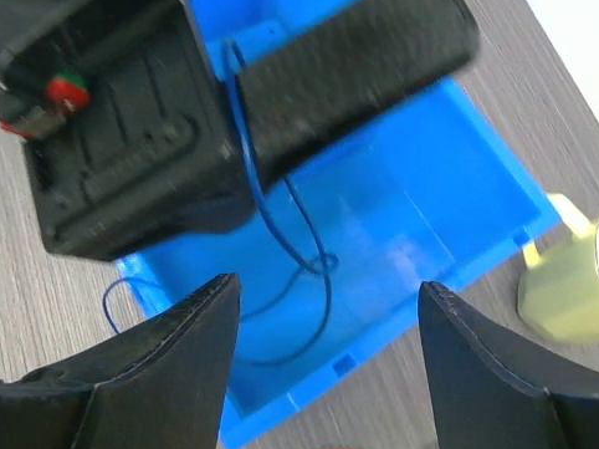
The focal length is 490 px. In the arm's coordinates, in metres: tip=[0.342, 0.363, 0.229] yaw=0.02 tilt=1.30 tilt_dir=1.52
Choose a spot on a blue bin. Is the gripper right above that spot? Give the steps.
Blue bin: pixel (424, 197)
Where the gripper would land: (255, 378)
Error right in the image: about 0.123 m
Error up in the image: about 0.143 m
Image right, in the arm's axes = (cos(yaw), sin(yaw)) = (cos(0.02), sin(0.02)) = (1.000, 0.020)
Image up, in the arm's axes = (-sin(yaw), cos(yaw)) = (-0.020, 1.000)
Move = error right * image right + error up * image up = 0.123 * (1.000, 0.020) + 0.143 * (-0.020, 1.000) = (0.120, 0.145) m
Goal = tip + move = (0.342, 0.363) + (0.120, 0.145) = (0.462, 0.508) m
Distance to move = sqrt(0.120^2 + 0.145^2) = 0.188 m
Lined up (within 0.02 m)? 0.188 >= 0.02, so no
